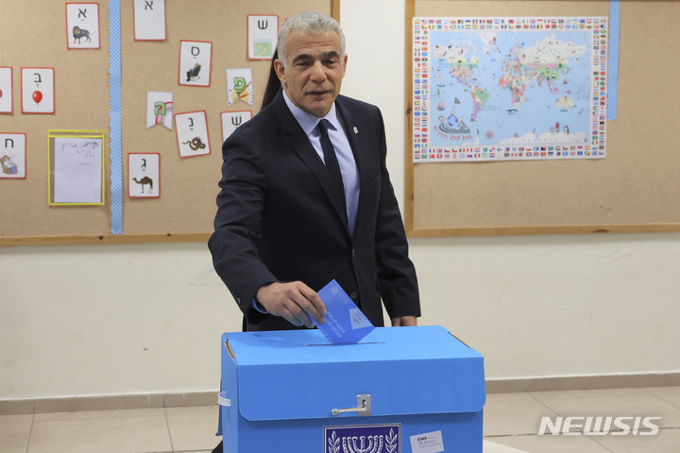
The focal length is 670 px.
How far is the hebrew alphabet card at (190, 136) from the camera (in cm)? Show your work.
Endpoints: (189, 112), (195, 156)
Real size ~ 20.2 cm
Apparent size = sqrt((195 - 189)**2 + (156 - 112)**2) = 44 px
Depth = focal length * real size / apparent size = 670 * 20.2 / 44 = 307.6 cm
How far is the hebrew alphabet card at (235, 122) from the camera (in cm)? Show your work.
Endpoints: (224, 111), (224, 141)
Real size ~ 13.6 cm
Apparent size = 141 - 111 = 30 px
Depth = focal length * real size / apparent size = 670 * 13.6 / 30 = 303.7 cm
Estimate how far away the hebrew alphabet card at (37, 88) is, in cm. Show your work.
Endpoints: (37, 67), (37, 113)
Real size ~ 20.0 cm
Apparent size = 113 - 67 = 46 px
Depth = focal length * real size / apparent size = 670 * 20.0 / 46 = 291.3 cm
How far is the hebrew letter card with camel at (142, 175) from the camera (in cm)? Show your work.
Endpoints: (144, 152), (144, 197)
Real size ~ 20.2 cm
Apparent size = 197 - 152 = 45 px
Depth = focal length * real size / apparent size = 670 * 20.2 / 45 = 300.8 cm
